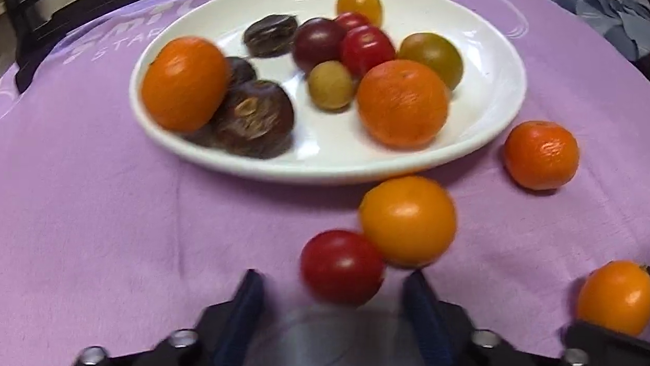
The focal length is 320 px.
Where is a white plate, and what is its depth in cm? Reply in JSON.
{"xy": [333, 149], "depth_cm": 15.6}
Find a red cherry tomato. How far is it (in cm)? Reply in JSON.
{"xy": [342, 267], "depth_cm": 10.5}
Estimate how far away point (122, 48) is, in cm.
24.4
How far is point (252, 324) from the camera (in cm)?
10.1
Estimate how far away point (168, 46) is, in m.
0.118
